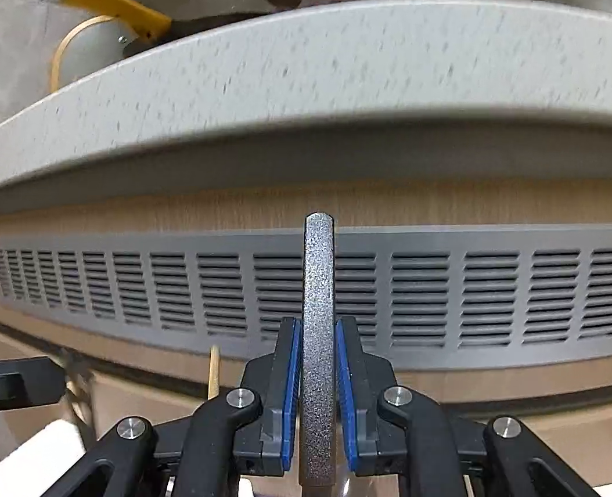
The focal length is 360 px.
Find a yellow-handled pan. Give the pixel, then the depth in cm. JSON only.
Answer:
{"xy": [111, 8], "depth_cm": 27.6}

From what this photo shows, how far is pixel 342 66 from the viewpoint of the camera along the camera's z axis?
14.0 centimetres

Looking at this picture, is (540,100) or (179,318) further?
(179,318)

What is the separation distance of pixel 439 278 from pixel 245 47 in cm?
14.9

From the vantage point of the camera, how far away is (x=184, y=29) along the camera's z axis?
0.372 meters

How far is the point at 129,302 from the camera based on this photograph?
0.233m

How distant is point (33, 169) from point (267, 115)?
197 mm

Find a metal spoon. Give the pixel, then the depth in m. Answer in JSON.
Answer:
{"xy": [318, 307], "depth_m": 0.120}

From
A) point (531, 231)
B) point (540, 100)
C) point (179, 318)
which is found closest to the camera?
point (540, 100)

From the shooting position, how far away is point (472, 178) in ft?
0.520

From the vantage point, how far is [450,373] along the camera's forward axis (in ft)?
0.595

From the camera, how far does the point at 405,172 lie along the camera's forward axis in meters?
0.167

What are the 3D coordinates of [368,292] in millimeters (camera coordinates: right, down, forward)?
(33, 23, 184)

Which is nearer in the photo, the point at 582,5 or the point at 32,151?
the point at 32,151

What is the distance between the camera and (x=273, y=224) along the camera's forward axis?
0.627ft

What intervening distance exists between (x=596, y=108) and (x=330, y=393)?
16.3 cm

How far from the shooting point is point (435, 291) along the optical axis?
0.175 meters

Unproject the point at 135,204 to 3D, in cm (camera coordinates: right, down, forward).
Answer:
(-11.2, -2.8, 21.5)

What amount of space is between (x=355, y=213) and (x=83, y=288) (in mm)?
220
